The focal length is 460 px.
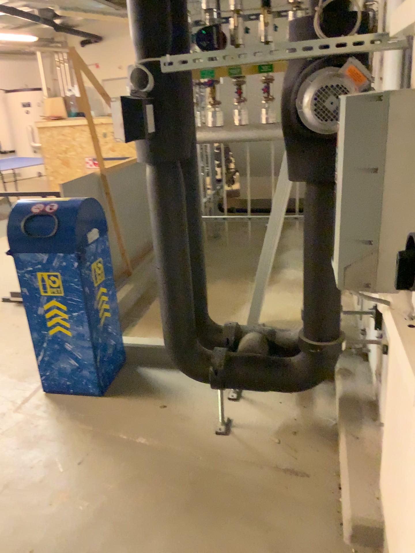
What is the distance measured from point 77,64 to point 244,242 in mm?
2261

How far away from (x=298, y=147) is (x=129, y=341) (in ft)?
5.75

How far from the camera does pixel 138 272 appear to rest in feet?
13.4

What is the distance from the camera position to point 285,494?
1.86 metres

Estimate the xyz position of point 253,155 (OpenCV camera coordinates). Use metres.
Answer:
(0.38, -0.95, 3.80)

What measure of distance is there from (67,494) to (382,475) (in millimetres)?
1266

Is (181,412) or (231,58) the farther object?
(181,412)

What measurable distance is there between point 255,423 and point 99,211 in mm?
1345

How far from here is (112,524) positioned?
1.77 m

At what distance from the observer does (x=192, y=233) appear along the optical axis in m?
2.07

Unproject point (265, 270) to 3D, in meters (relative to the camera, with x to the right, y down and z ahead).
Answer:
(0.40, 0.00, 3.06)

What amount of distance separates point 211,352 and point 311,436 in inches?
24.0

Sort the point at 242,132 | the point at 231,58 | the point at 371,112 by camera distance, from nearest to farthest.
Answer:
the point at 371,112 → the point at 231,58 → the point at 242,132

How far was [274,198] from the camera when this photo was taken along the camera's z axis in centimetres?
273

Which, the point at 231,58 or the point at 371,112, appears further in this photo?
the point at 231,58

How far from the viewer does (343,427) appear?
2.04m

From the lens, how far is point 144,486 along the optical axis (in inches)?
76.5

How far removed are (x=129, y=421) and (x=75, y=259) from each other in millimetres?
875

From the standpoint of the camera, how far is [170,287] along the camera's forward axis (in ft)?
6.38

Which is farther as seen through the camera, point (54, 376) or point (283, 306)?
point (283, 306)

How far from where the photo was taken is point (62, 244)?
230 cm

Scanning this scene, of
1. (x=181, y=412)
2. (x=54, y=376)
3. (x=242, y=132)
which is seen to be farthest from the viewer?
(x=242, y=132)

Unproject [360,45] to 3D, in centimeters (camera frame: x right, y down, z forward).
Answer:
(47, -69, 141)
